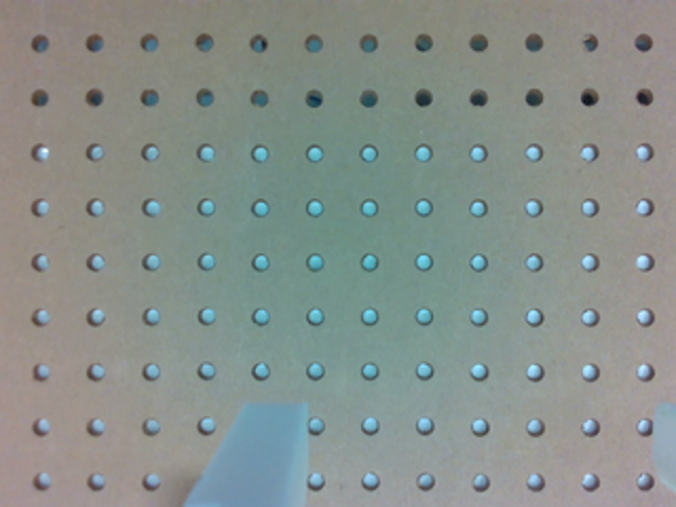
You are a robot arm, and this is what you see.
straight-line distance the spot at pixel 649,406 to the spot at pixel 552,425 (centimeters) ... 5
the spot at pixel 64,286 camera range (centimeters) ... 30
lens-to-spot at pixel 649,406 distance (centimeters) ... 30
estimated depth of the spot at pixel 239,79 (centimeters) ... 30
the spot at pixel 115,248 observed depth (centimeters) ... 30
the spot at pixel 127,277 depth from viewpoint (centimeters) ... 30
